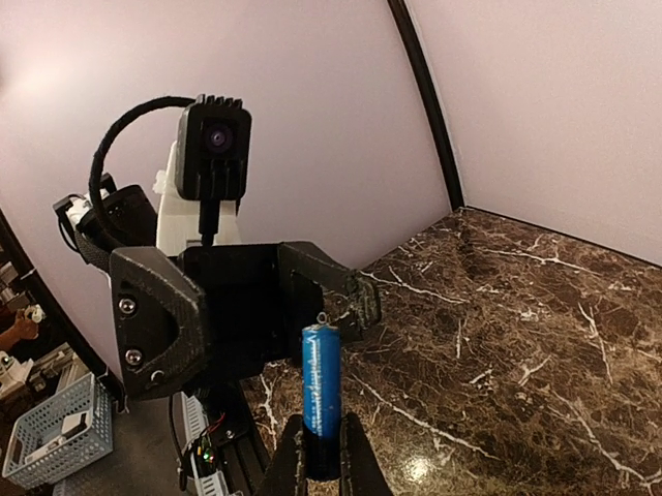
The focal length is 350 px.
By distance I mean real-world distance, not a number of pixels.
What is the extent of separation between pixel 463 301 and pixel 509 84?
463 millimetres

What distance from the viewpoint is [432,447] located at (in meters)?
0.390

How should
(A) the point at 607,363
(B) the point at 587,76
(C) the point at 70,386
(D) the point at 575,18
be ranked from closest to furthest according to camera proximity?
(A) the point at 607,363
(D) the point at 575,18
(B) the point at 587,76
(C) the point at 70,386

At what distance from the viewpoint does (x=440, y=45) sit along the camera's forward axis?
72.9 cm

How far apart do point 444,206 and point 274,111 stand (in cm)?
55.7

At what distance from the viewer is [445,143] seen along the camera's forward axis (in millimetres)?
896

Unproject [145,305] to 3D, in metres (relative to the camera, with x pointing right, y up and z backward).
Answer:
(-0.073, -0.024, -0.134)

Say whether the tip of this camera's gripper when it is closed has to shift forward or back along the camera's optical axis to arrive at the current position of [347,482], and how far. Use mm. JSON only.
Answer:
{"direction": "back", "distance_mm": 32}

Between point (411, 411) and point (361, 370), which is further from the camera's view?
point (361, 370)

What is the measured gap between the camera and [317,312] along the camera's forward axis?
178mm

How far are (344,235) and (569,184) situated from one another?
0.534m

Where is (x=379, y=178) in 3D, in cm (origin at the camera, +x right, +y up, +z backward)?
(14.4, 17.5, -86.4)

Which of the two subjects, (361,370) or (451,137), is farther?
(451,137)

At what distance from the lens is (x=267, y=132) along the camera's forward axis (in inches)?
28.17

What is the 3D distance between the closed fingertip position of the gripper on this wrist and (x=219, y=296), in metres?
0.097

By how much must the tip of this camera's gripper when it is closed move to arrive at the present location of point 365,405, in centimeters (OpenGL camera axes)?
(6.6, -18.3, -40.0)

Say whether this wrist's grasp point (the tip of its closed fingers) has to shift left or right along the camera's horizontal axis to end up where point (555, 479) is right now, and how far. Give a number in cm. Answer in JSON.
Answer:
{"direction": "right", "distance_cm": 26.4}

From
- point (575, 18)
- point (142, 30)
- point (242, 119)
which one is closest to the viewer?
point (242, 119)

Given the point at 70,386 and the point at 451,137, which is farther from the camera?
the point at 451,137

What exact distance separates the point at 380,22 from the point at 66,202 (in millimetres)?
788

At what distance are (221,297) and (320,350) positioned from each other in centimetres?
9.5

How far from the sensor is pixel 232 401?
0.582 meters

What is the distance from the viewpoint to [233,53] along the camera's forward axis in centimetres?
63.7

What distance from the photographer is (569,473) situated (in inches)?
10.90

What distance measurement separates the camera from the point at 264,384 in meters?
0.608

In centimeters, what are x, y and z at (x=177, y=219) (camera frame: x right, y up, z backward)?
(-8.1, 1.6, -18.8)

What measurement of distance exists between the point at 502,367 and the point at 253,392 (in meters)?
0.422
